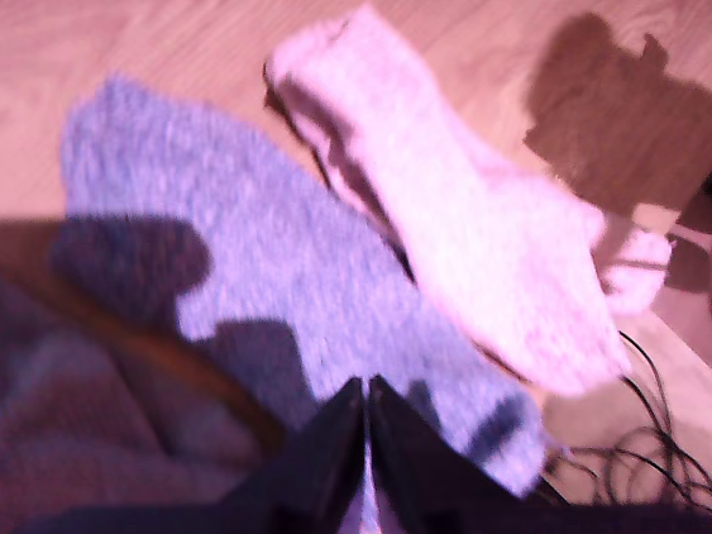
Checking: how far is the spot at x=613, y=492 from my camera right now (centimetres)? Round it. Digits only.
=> 116
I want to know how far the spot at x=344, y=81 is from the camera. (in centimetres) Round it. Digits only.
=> 25
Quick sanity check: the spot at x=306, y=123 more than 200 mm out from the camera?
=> Yes.
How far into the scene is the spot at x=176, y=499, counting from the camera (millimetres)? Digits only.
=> 198
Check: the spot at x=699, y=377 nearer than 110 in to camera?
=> Yes.
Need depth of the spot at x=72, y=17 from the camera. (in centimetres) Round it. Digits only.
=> 27
